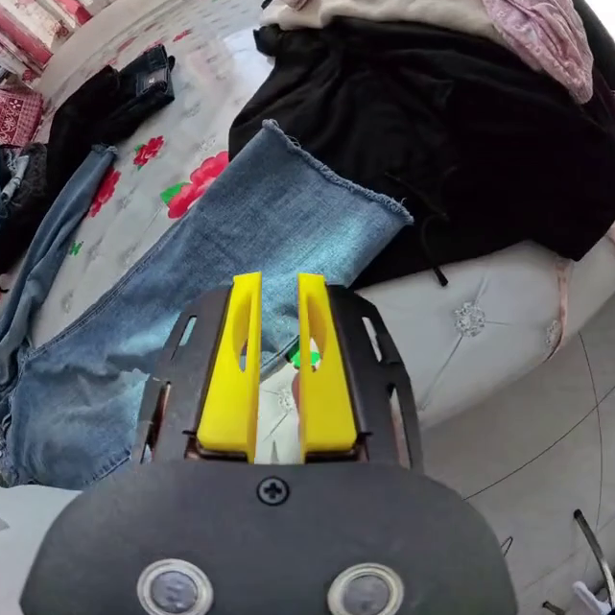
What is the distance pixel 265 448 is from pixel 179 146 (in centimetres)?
50.3

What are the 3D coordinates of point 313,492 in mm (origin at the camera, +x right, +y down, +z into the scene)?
(2, 37, 48)

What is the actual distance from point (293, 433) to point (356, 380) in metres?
0.221

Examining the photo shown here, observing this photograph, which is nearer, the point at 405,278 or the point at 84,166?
the point at 405,278

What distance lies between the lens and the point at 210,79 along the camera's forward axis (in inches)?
17.18

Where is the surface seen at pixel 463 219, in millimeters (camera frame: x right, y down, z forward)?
(168, -88, 253)

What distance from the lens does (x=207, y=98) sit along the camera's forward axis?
1.373ft

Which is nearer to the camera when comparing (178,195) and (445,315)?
(445,315)

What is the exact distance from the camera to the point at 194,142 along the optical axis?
0.392m

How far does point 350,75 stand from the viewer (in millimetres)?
314

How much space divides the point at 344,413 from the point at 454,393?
0.724ft

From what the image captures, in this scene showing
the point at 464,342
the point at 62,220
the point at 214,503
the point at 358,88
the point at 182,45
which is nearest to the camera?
the point at 214,503

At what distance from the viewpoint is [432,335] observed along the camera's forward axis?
0.254 meters

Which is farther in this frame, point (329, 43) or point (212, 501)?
point (329, 43)

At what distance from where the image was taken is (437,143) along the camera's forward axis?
24.7cm

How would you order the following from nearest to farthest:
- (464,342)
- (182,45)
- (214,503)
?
(214,503) → (464,342) → (182,45)

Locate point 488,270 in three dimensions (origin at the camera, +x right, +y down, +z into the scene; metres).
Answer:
(0.193, -0.035, 0.251)

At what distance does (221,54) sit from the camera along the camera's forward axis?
0.459 metres

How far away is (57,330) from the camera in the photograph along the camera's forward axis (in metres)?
0.380

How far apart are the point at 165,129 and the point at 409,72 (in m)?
0.471

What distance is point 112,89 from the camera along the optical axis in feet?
1.219

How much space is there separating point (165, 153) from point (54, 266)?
35.2cm

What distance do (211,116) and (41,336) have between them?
58.3 cm
